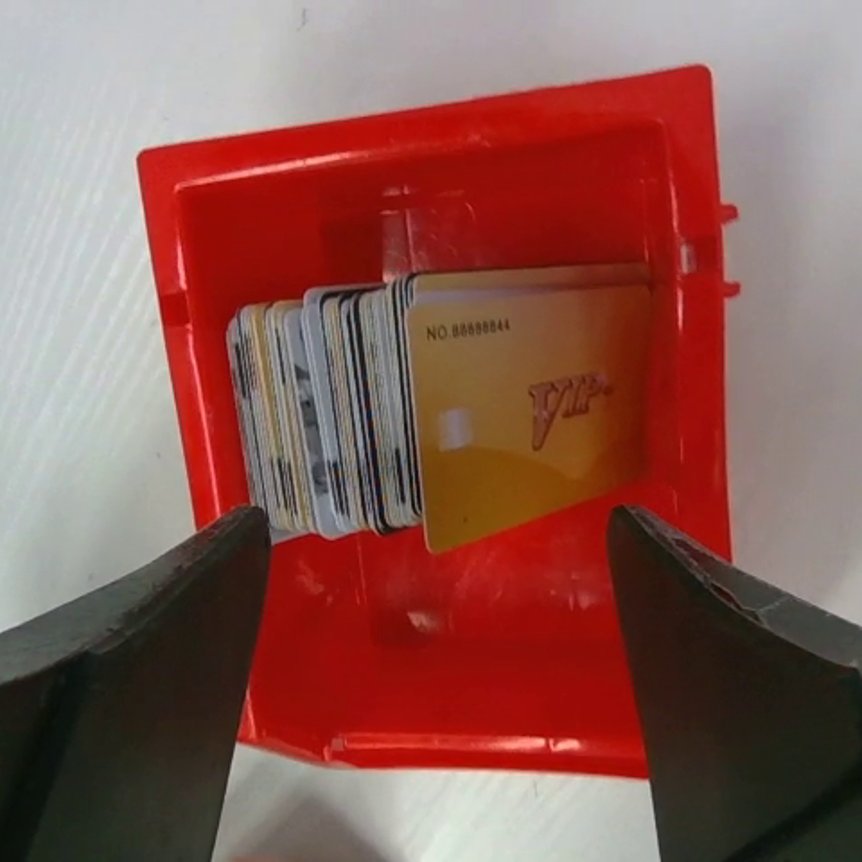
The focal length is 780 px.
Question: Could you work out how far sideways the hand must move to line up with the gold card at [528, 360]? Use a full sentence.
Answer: The arm's lateral step to align the jaws with the gold card at [528, 360] is 2.2 centimetres right.

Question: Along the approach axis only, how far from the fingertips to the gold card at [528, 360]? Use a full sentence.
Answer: The along-axis distance from the fingertips to the gold card at [528, 360] works out to 4.8 centimetres.

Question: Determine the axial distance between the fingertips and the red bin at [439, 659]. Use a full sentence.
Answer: The fingertips would draw level with the red bin at [439, 659] after a forward move of 2.1 centimetres.

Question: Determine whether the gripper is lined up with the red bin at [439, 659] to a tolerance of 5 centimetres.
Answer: no

